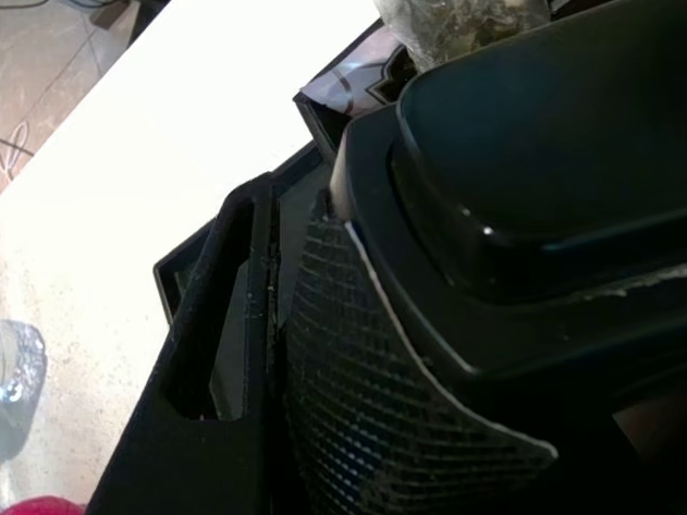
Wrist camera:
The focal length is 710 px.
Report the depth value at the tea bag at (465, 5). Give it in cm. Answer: Approximately 23.9 cm.
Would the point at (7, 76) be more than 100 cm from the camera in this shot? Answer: Yes.
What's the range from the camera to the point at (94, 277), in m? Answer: Approximately 0.527 m.
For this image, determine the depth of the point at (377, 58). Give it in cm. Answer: Approximately 28.3 cm.
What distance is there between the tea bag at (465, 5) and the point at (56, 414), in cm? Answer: Approximately 44.9 cm.
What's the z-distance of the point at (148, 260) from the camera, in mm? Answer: Approximately 493 mm.
